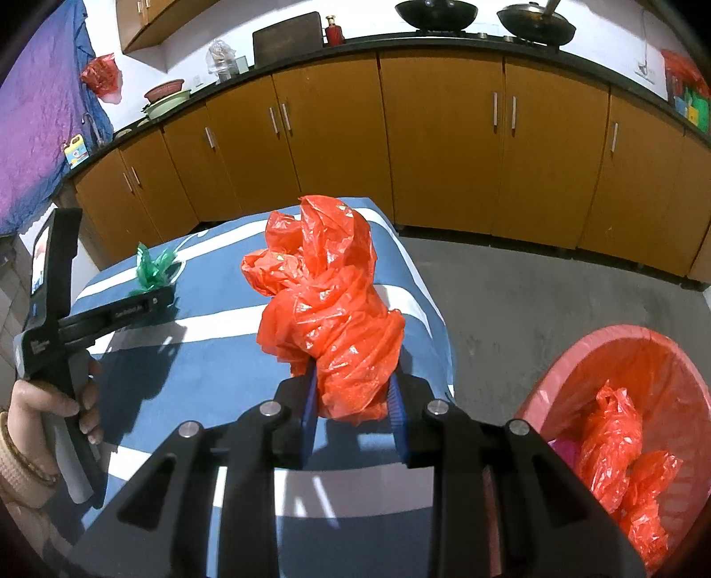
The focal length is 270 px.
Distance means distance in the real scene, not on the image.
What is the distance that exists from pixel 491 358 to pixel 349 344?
70.3 cm

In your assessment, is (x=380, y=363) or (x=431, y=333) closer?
(x=380, y=363)

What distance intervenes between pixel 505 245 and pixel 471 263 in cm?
20.3

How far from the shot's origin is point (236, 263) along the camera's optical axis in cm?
26.6

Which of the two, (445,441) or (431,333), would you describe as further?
(431,333)

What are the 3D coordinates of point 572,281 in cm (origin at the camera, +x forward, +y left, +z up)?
(78.3, -81.9, 3.2)

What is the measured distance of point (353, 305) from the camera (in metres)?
0.113

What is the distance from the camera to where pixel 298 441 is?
0.066 m

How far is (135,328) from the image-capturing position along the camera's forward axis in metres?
0.223

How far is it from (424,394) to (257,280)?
0.305 ft

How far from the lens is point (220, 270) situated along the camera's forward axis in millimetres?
264

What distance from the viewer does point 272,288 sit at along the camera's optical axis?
0.129 meters

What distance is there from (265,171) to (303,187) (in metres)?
0.186

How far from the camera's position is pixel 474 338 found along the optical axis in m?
0.725

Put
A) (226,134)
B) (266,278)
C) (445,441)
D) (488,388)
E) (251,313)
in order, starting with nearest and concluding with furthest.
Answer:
1. (445,441)
2. (266,278)
3. (251,313)
4. (488,388)
5. (226,134)

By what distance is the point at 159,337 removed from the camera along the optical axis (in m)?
0.208

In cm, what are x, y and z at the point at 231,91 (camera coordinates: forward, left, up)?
(77.7, 47.9, 77.4)
